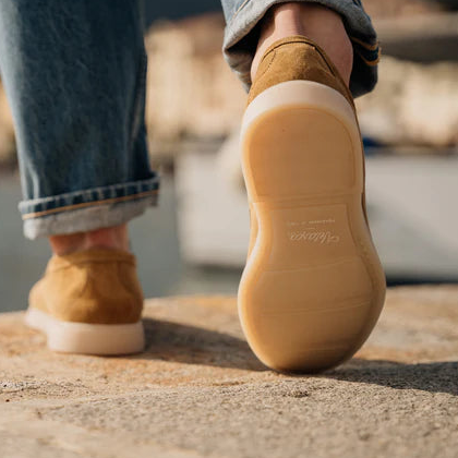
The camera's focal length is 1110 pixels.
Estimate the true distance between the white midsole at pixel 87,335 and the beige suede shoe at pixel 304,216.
291 mm

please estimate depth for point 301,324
901 mm

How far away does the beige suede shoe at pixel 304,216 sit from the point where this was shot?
880 mm

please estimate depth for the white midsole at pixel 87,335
1071 mm

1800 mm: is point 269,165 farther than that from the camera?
No

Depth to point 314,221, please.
879 mm

